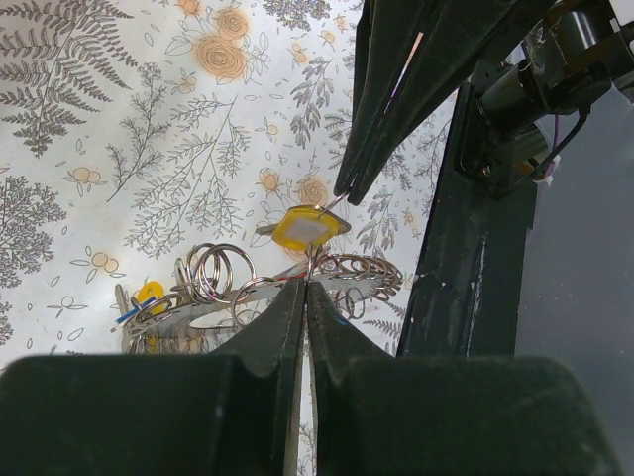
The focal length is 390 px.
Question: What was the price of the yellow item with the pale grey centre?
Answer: The photo cannot show this.

Question: How do the spot at pixel (583, 216) and the spot at pixel (59, 130) compare, which is closer to the camera?
Answer: the spot at pixel (59, 130)

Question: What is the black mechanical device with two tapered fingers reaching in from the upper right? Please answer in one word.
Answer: Gripper

Question: From the camera, how far is the spot at (305, 227)? I need it in cm.
Answer: 15.8 centimetres

Question: What's the distance to the spot at pixel (380, 78) from the camera position? I need it in cm.
Answer: 11.9 centimetres

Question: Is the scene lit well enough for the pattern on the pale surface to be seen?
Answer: Yes, the lighting is sufficient for the pattern to be seen clearly.

